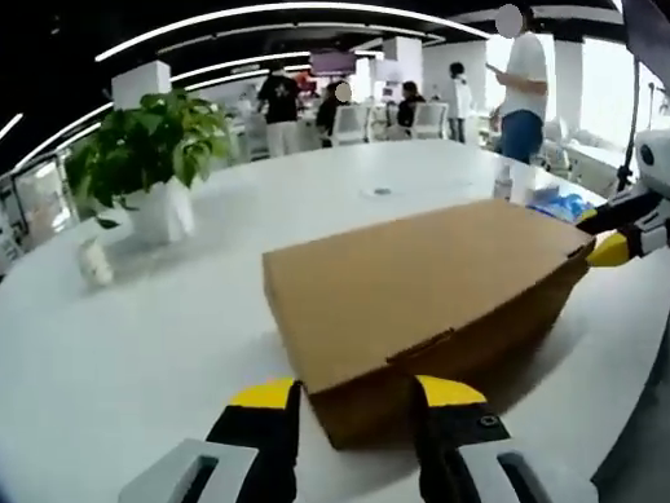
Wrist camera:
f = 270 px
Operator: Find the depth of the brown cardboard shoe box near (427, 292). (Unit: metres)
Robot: 0.16 m
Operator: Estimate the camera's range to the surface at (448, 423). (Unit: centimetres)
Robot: 7 cm
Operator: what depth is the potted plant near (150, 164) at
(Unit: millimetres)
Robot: 380 mm
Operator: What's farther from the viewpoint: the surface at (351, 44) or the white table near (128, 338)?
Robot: the surface at (351, 44)
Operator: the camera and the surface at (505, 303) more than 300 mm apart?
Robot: no
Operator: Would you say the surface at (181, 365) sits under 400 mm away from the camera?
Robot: yes
